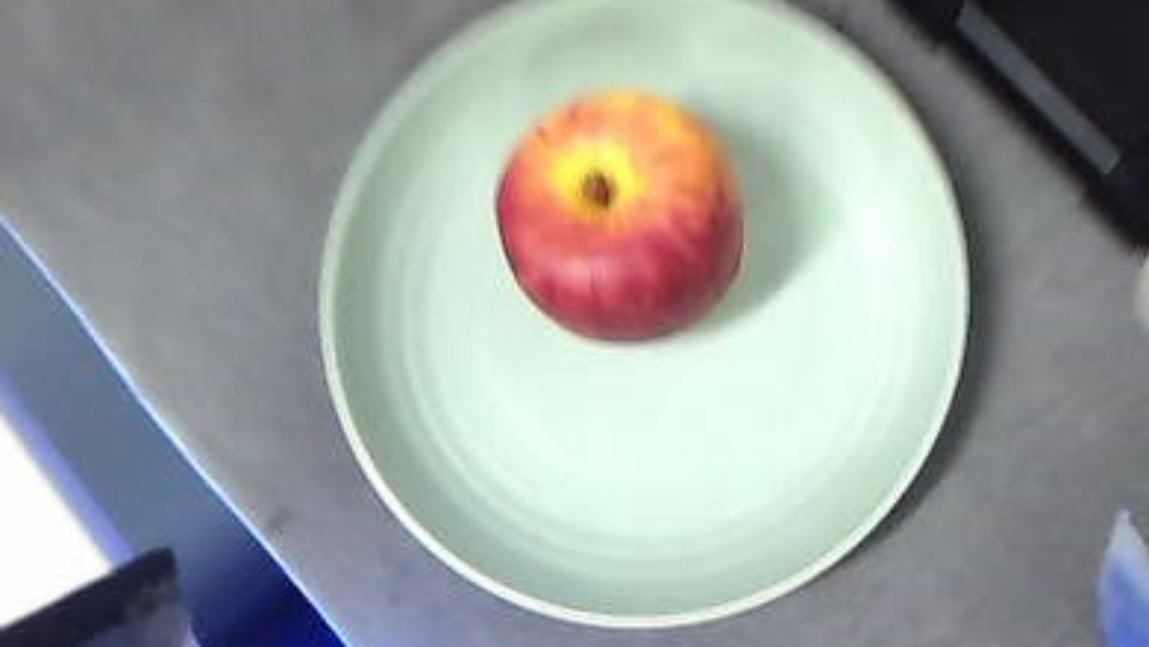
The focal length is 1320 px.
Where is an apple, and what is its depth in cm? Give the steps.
Location: (618, 192)
Endpoints: (581, 97), (660, 334)
Size in the image = √((660 − 581)² + (334 − 97)²) = 250 px
Physical size ≈ 7.2 cm
Distance = focal length × physical size / size in the image = 1320 × 7.2 / 250 = 38.0 cm
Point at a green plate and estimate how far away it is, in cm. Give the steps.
Location: (665, 483)
Endpoints: (321, 299), (965, 299)
Size in the image = 965 − 321 = 644 px
Physical size ≈ 20.1 cm
Distance = focal length × physical size / size in the image = 1320 × 20.1 / 644 = 41.2 cm
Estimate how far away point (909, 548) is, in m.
0.416
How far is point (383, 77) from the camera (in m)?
0.456
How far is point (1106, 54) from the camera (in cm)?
42.3
